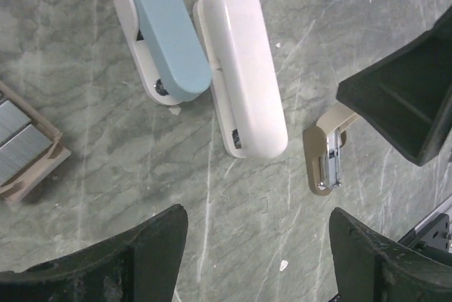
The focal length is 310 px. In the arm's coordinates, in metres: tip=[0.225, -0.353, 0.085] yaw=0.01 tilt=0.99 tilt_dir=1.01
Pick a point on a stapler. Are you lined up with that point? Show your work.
Stapler: pixel (171, 63)
Where the gripper would land if it went straight down: (187, 190)
Offset right in the picture ~ -0.026 m
Offset up in the picture ~ 0.071 m
Picture right, in the arm's axes = (cos(yaw), sin(yaw)) = (cos(0.01), sin(0.01)) = (1.000, 0.010)
Picture up, in the arm's axes = (-sin(yaw), cos(yaw)) = (-0.010, 1.000)
Move = offset right * picture right + offset up * picture up = -0.026 * (1.000, 0.010) + 0.071 * (-0.010, 1.000) = (-0.027, 0.071) m
New position = tip + move = (0.225, -0.353) + (-0.027, 0.071) = (0.198, -0.282) m
Distance to move = sqrt((-0.027)**2 + 0.071**2) = 0.076 m
Lined up (within 0.02 m)? 0.076 >= 0.02, so no
